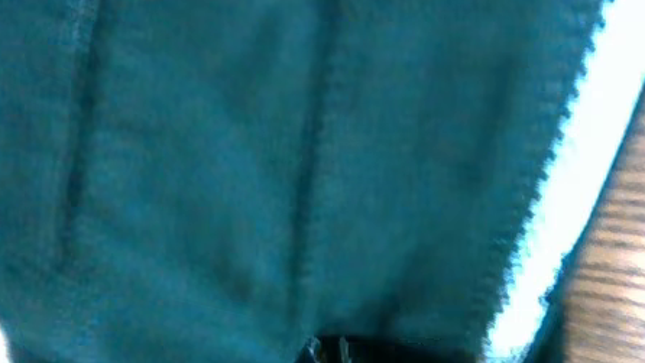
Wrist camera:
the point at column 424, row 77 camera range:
8.7cm
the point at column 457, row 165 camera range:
8.7cm
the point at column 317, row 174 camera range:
9.9cm
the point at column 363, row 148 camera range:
9.4cm
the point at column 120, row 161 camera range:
13.0cm
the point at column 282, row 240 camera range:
10.6cm
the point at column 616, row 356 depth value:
8.6cm
